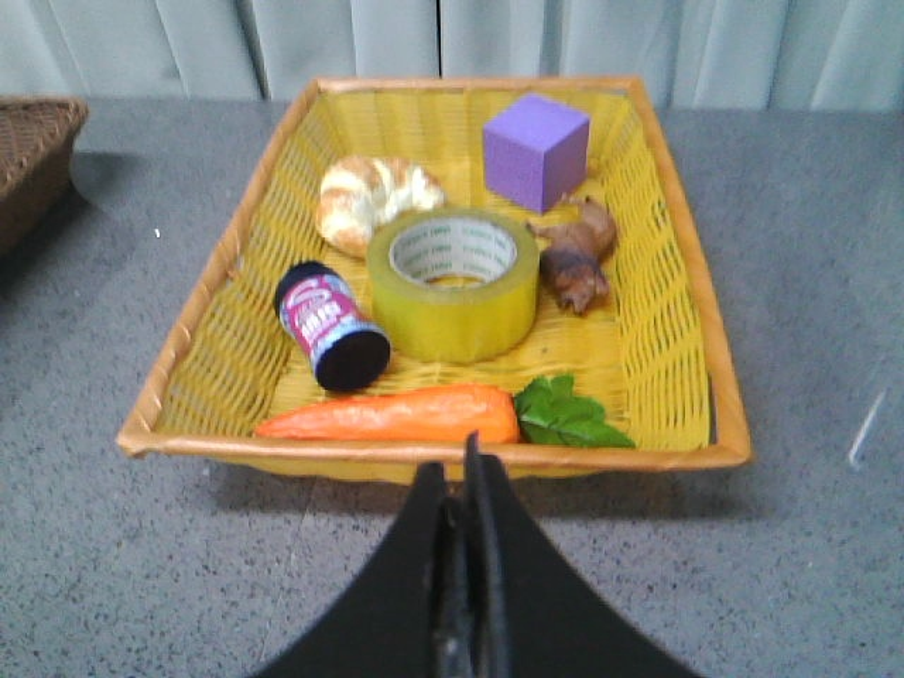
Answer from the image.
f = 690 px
| lateral correction for the yellow basket at column 647, row 352 | 11 cm to the right. |
| the yellow basket at column 647, row 352 camera distance | 41 cm. |
| finger-to-carrot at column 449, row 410 gap | 24 cm. |
| the tape offset from the jaw tips along pointing direction | 38 cm. |
